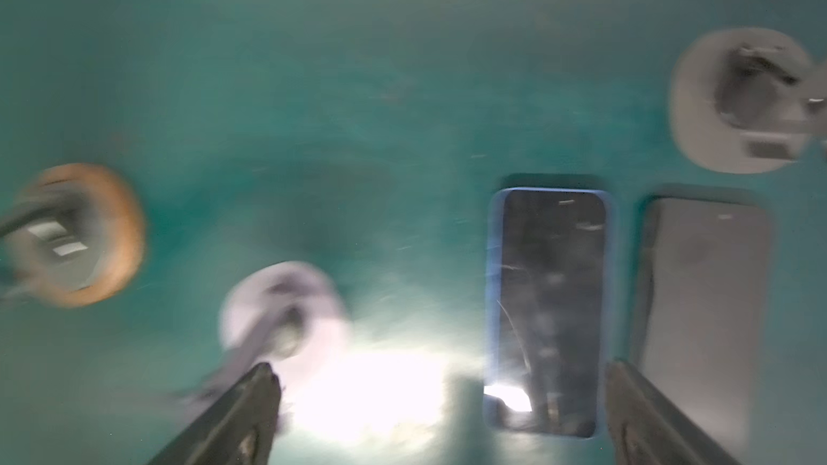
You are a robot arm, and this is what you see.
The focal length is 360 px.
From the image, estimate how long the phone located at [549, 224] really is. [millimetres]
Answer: 149 millimetres
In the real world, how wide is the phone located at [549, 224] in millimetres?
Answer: 72 millimetres
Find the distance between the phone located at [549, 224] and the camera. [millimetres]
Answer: 233 millimetres
